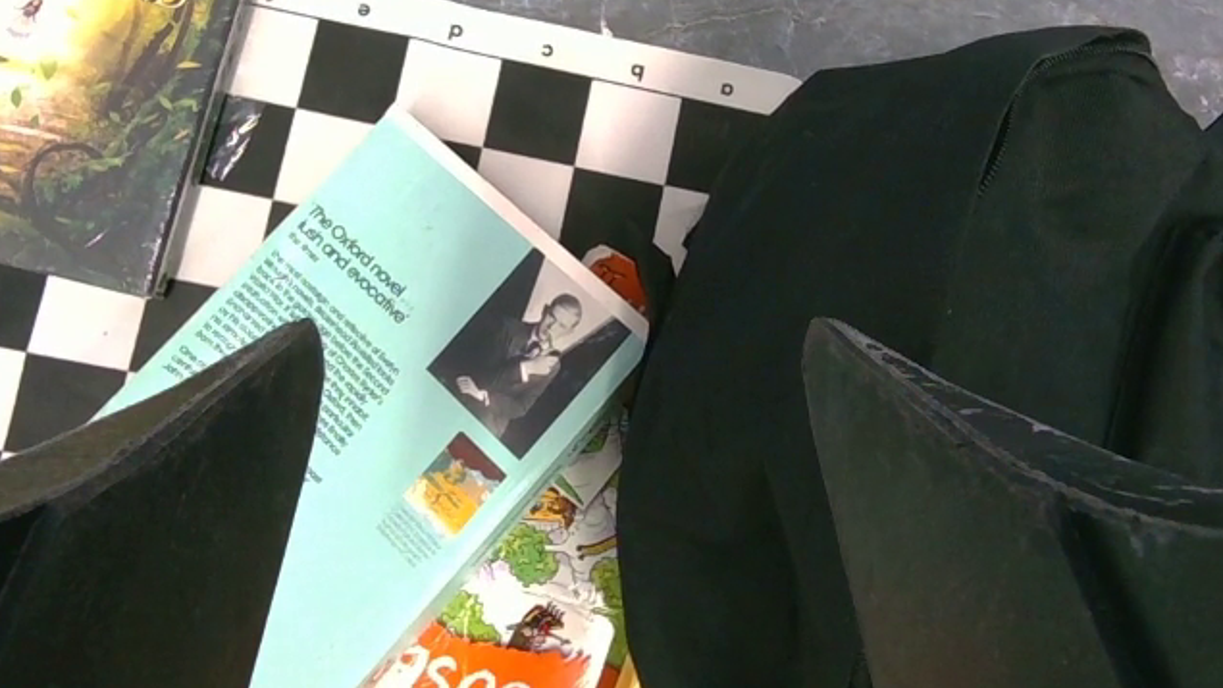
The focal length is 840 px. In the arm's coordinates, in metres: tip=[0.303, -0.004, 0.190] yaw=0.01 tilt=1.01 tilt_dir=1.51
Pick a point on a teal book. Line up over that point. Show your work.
Teal book: pixel (484, 344)
Going straight down, the gripper lands at: (527, 344)
Offset right in the picture: about -0.014 m
Offset up in the picture: about 0.000 m
Picture right, in the arm's axes = (cos(yaw), sin(yaw)) = (cos(0.01), sin(0.01)) = (1.000, 0.010)
Picture up, in the arm's axes = (-sin(yaw), cos(yaw)) = (-0.010, 1.000)
Move = offset right * picture right + offset up * picture up = -0.014 * (1.000, 0.010) + 0.000 * (-0.010, 1.000) = (-0.014, 0.000) m
New position = tip + move = (0.303, -0.004) + (-0.014, 0.000) = (0.289, -0.004) m
Length of the move = sqrt((-0.014)^2 + 0.000^2) = 0.014 m
Lined up already (within 0.02 m)? 0.014 < 0.02, so yes
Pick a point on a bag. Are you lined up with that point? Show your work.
Bag: pixel (1044, 247)
Going straight down, the gripper lands at: (527, 344)
Offset right in the picture: about 0.181 m
Offset up in the picture: about 0.031 m
Picture right, in the arm's axes = (cos(yaw), sin(yaw)) = (cos(0.01), sin(0.01)) = (1.000, 0.010)
Picture up, in the arm's axes = (-sin(yaw), cos(yaw)) = (-0.010, 1.000)
Move = offset right * picture right + offset up * picture up = 0.181 * (1.000, 0.010) + 0.031 * (-0.010, 1.000) = (0.181, 0.033) m
New position = tip + move = (0.303, -0.004) + (0.181, 0.033) = (0.484, 0.029) m
Length of the move = sqrt(0.181^2 + 0.033^2) = 0.184 m
Lined up (within 0.02 m)? 0.184 >= 0.02, so no
